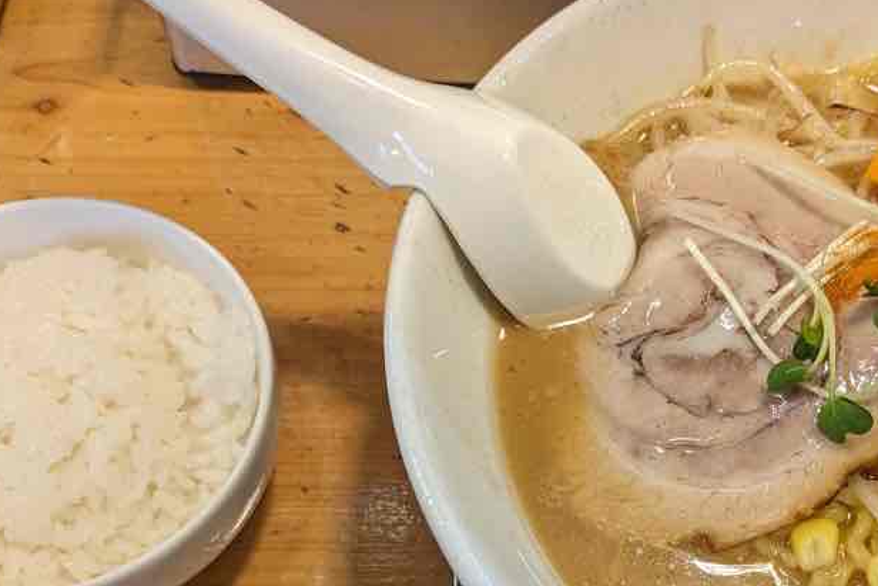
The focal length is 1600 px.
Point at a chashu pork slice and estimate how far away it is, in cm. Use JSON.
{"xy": [709, 354], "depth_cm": 37.4}
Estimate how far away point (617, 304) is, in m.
0.381
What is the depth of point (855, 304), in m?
0.377
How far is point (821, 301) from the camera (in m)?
0.366
